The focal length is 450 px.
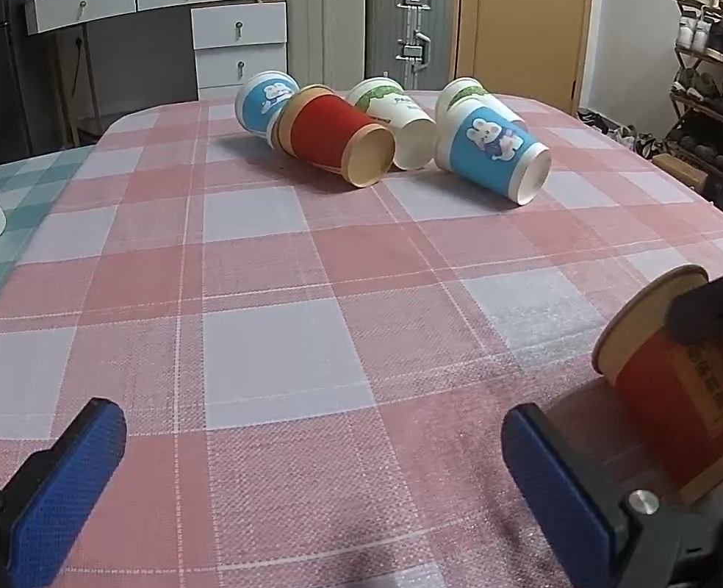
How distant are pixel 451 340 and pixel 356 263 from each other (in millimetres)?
89

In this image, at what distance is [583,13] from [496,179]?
10.503 feet

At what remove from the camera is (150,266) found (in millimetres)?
287

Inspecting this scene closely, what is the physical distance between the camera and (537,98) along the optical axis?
9.174 feet

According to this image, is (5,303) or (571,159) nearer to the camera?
(5,303)

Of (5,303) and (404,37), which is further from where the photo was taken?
(404,37)

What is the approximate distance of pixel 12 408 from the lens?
0.177 meters

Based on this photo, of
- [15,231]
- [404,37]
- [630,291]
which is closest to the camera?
[630,291]

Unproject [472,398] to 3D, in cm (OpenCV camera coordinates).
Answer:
(5.5, 5.1, 21.6)

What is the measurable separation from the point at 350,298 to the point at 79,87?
251.0 centimetres

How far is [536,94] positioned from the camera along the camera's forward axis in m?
2.771

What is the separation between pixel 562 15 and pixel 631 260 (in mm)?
3080

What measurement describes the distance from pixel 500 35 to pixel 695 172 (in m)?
1.536

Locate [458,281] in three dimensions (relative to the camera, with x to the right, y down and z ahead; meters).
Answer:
(0.063, -0.008, 0.292)

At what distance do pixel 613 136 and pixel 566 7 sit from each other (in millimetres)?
1062

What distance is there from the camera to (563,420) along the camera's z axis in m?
0.205

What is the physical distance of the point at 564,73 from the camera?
2.732m

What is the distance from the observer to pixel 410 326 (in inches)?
10.08

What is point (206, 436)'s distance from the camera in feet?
0.613

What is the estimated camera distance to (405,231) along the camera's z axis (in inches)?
13.44

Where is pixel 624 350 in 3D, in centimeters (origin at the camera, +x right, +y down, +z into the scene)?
(11.9, 2.6, 17.8)

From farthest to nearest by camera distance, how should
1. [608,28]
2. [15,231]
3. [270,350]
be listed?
1. [608,28]
2. [15,231]
3. [270,350]

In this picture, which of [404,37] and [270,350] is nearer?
[270,350]
